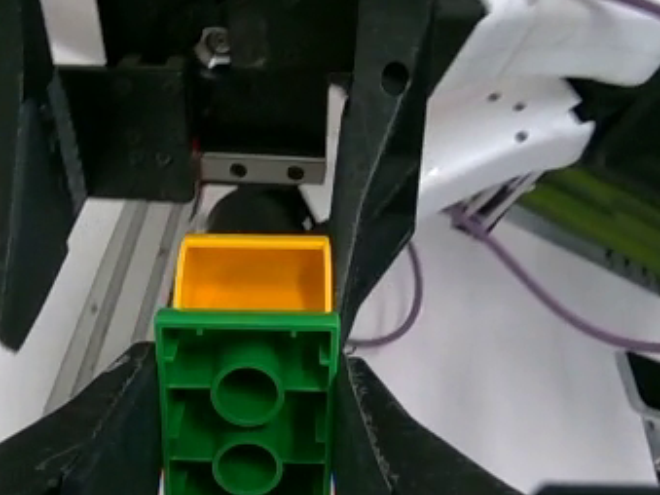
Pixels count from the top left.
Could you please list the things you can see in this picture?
I can see black gripper parts, a green plastic block, a yellow-orange block, purple cables, white robotic parts and a metal rail.

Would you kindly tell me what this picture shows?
The picture shows a close view of a black robotic gripper with a green block and a yellow-orange block between its fingers, above a pale surface with purple cables and white machine parts nearby.

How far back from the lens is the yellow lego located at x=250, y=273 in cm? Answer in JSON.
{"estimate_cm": 16.5}

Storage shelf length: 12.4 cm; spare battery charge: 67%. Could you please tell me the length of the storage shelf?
The storage shelf is 12.4 cm long.

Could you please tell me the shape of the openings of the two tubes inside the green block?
The openings of the tubes are round.

